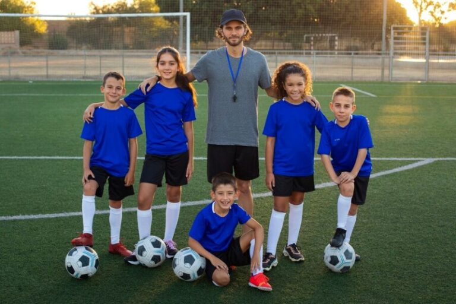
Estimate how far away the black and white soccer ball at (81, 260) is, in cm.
399.8
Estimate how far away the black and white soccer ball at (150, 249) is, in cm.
421.9
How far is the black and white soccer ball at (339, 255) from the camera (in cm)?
413.7
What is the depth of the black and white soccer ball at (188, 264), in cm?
394.1
